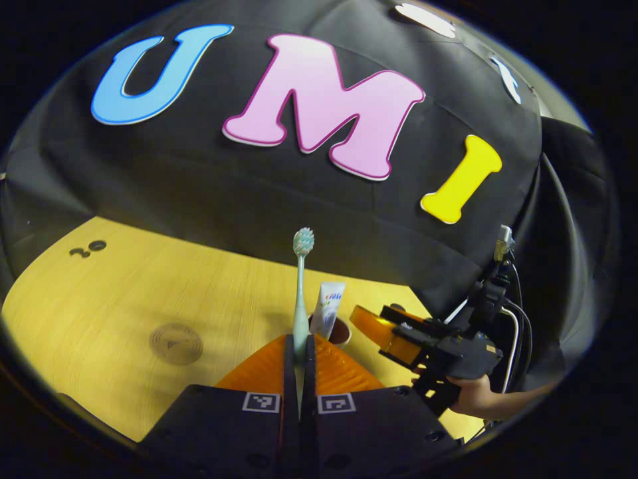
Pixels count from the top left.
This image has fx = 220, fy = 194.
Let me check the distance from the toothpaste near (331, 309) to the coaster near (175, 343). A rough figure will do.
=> 26 cm
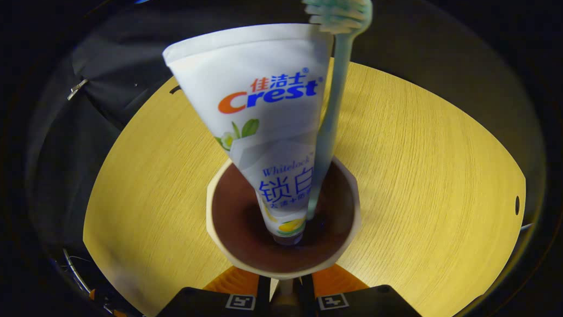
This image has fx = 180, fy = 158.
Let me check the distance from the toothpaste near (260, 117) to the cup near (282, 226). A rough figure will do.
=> 7 cm
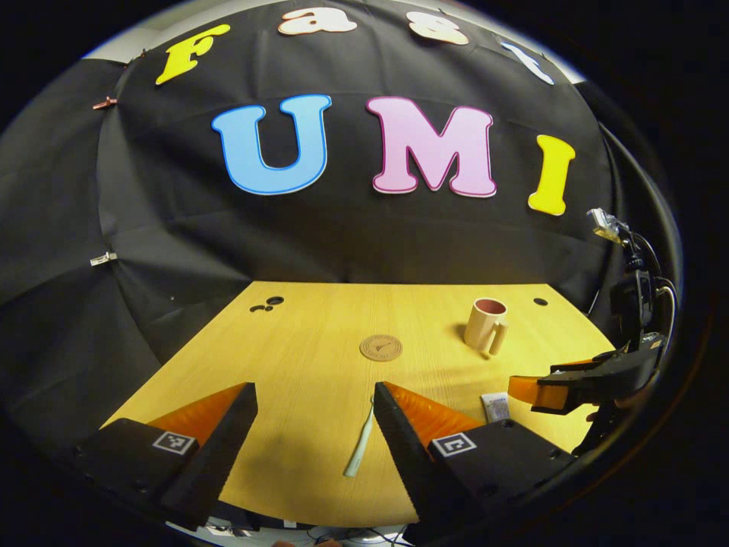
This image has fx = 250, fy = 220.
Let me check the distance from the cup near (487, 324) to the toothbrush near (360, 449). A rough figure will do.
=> 35 cm
